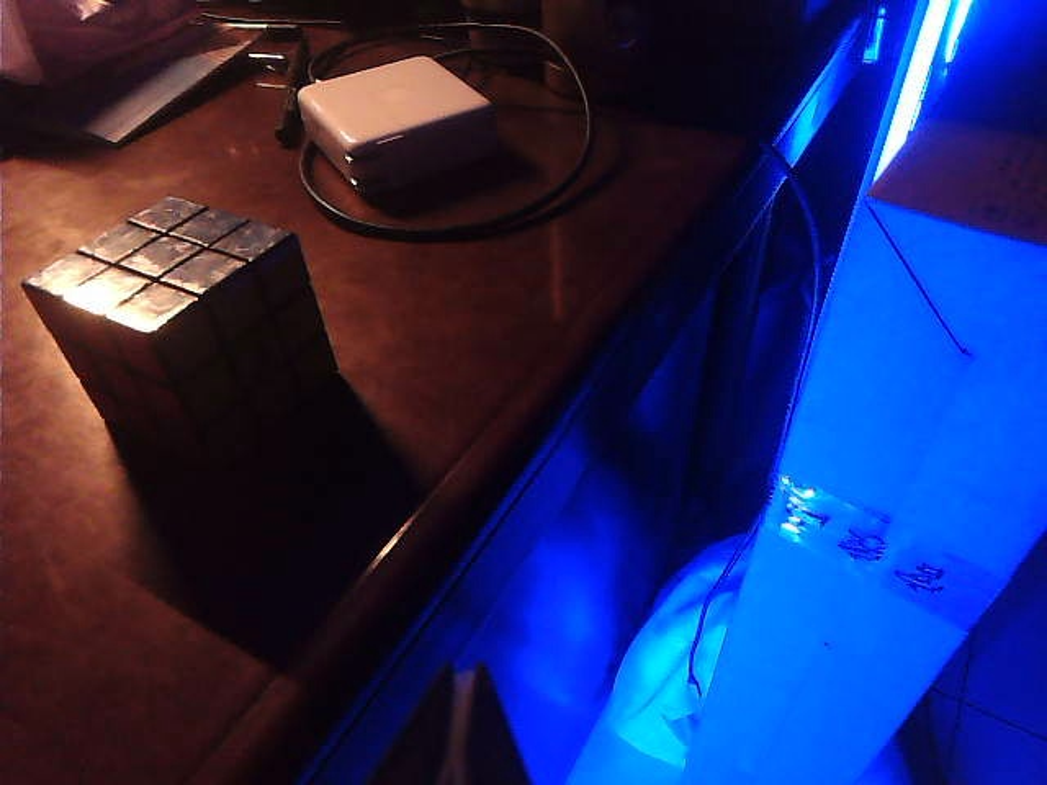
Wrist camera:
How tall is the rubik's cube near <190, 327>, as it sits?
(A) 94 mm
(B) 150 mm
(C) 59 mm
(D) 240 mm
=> C
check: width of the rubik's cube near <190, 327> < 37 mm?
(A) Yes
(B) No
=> B
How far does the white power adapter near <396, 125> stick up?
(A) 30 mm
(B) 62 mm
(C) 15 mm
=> A
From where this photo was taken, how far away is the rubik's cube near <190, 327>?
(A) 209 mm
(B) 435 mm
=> A
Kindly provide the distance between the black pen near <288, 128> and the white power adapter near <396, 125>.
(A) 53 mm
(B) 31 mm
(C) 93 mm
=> C
